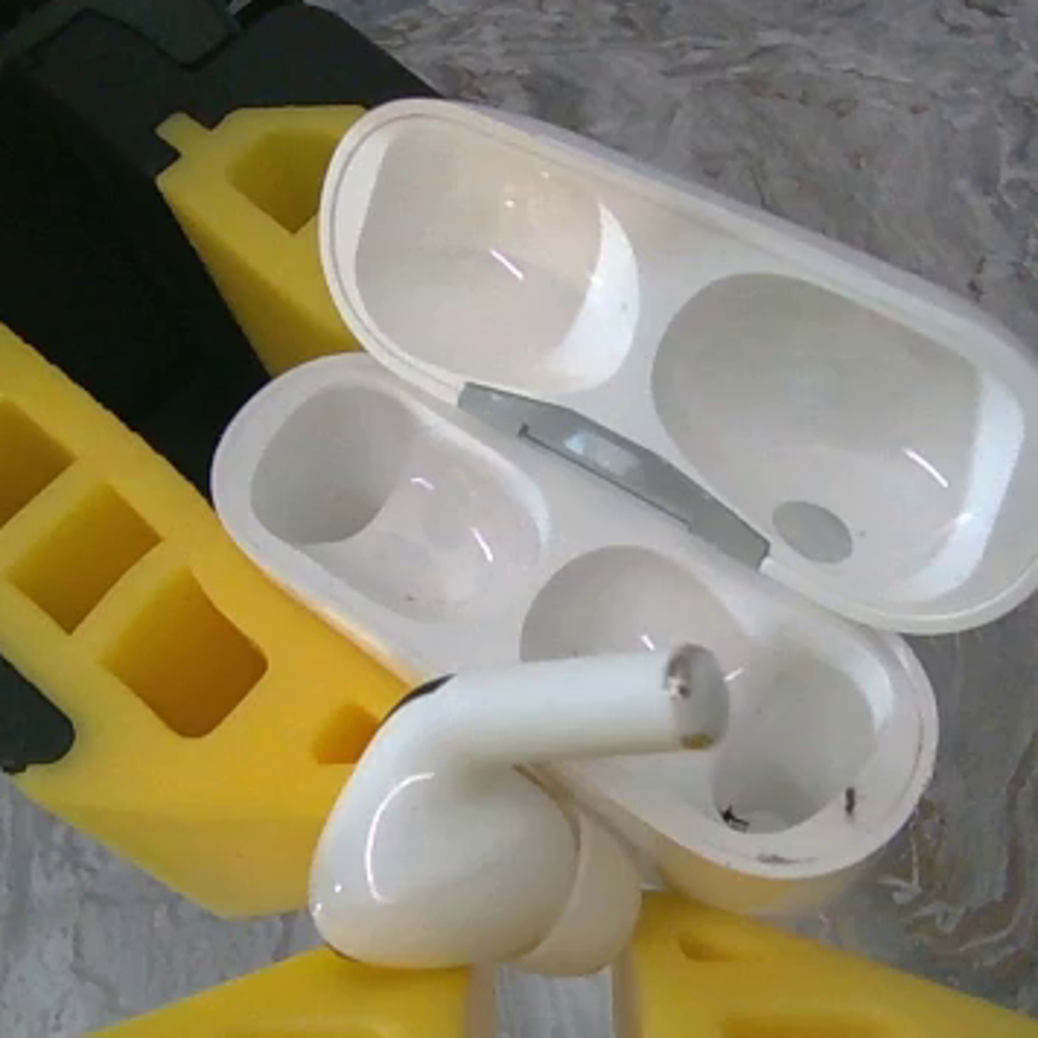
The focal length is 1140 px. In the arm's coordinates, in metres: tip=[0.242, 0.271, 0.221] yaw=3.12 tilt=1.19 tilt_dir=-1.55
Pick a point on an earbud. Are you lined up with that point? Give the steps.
Earbud: at (485, 826)
Spot straight below the gripper: (557, 950)
Offset right in the image ≈ -0.002 m
Offset up in the image ≈ -0.003 m
Image right, in the arm's axes = (cos(yaw), sin(yaw)) = (cos(3.12), sin(3.12)) = (-1.000, 0.022)
Image up, in the arm's axes = (-sin(yaw), cos(yaw)) = (-0.022, -1.000)
Move = offset right · image right + offset up · image up = -0.002 · (-1.000, 0.022) + (-0.003) · (-0.022, -1.000) = (0.002, 0.003) m
New position = tip + move = (0.242, 0.271) + (0.002, 0.003) = (0.244, 0.274) m
Length of the move = √(0.002² + 0.003²) = 0.004 m
Lined up (within 0.02 m)? 0.004 < 0.02, so yes
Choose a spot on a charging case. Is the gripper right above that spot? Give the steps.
Charging case: at (450, 535)
Spot straight below the gripper: (557, 950)
Offset right in the image ≈ -0.004 m
Offset up in the image ≈ 0.018 m
Image right, in the arm's axes = (cos(yaw), sin(yaw)) = (cos(3.12), sin(3.12)) = (-1.000, 0.022)
Image up, in the arm's axes = (-sin(yaw), cos(yaw)) = (-0.022, -1.000)
Move = offset right · image right + offset up · image up = -0.004 · (-1.000, 0.022) + 0.018 · (-0.022, -1.000) = (0.004, -0.018) m
New position = tip + move = (0.242, 0.271) + (0.004, -0.018) = (0.246, 0.253) m
Length of the move = √(0.004² + (-0.018)²) = 0.018 m
Lined up (within 0.02 m)? 0.018 < 0.02, so yes
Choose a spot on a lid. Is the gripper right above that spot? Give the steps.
Lid: at (777, 377)
Spot straight below the gripper: (557, 950)
Offset right in the image ≈ 0.020 m
Offset up in the image ≈ 0.026 m
Image right, in the arm's axes = (cos(yaw), sin(yaw)) = (cos(3.12), sin(3.12)) = (-1.000, 0.022)
Image up, in the arm's axes = (-sin(yaw), cos(yaw)) = (-0.022, -1.000)
Move = offset right · image right + offset up · image up = 0.020 · (-1.000, 0.022) + 0.026 · (-0.022, -1.000) = (-0.021, -0.026) m
New position = tip + move = (0.242, 0.271) + (-0.021, -0.026) = (0.221, 0.245) m
Length of the move = √((-0.021)² + (-0.026)²) = 0.033 m
Lined up (within 0.02 m)? 0.033 ≥ 0.02, so no
